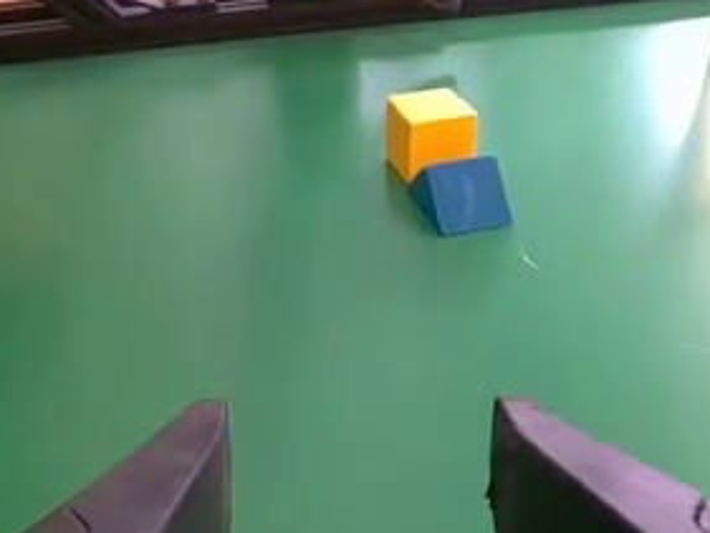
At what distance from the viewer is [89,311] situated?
28.0cm

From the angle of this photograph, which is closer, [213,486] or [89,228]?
[213,486]

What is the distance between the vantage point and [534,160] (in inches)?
14.60

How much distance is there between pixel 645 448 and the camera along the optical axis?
22.9cm

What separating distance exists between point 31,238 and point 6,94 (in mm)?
166

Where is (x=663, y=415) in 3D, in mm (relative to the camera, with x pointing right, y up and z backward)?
(87, -43, -239)

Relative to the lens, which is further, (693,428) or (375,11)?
(375,11)

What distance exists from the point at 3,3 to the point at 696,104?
41.5 cm

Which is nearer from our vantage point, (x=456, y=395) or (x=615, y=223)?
(x=456, y=395)

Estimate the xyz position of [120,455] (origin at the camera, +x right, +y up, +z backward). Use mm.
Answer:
(-66, -53, -224)

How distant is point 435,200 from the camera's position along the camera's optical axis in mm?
318

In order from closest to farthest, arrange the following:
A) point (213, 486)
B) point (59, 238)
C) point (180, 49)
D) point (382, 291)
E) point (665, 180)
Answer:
1. point (213, 486)
2. point (382, 291)
3. point (59, 238)
4. point (665, 180)
5. point (180, 49)

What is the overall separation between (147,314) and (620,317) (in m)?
0.159

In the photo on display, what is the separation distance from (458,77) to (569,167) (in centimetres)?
11.5

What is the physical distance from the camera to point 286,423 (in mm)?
236

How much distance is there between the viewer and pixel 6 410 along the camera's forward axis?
0.783 feet

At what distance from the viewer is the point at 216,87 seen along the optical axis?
1.468 ft

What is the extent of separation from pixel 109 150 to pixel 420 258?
169mm

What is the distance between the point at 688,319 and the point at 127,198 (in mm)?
223

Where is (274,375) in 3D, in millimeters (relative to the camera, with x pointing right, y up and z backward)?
(-26, -34, -253)

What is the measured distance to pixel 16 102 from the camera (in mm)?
436

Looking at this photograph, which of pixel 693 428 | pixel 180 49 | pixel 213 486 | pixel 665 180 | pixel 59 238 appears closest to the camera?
pixel 213 486

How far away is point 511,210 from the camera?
13.21 inches
